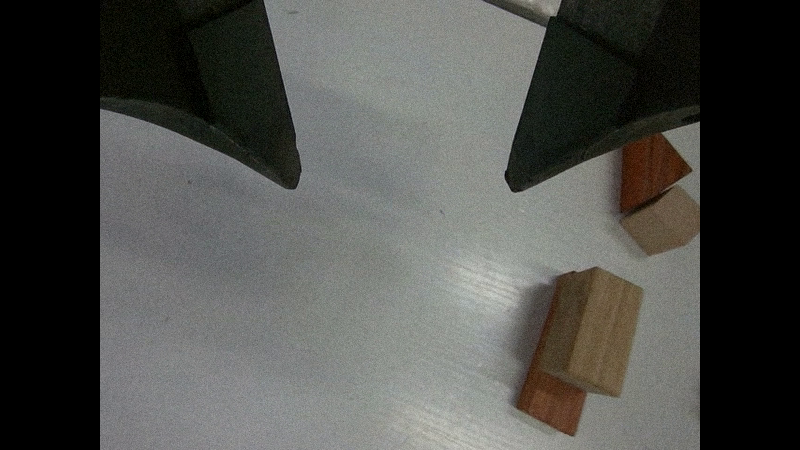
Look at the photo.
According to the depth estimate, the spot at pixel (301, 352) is 210 millimeters from the camera.
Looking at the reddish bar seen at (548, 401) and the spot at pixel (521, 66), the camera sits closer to the reddish bar seen at (548, 401).
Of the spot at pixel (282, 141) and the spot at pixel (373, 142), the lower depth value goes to the spot at pixel (282, 141).
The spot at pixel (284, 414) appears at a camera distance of 199 millimeters.
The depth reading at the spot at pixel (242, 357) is 206 millimeters.
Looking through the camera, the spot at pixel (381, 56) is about 281 millimeters away.
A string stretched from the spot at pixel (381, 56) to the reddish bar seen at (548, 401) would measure 258 millimeters.
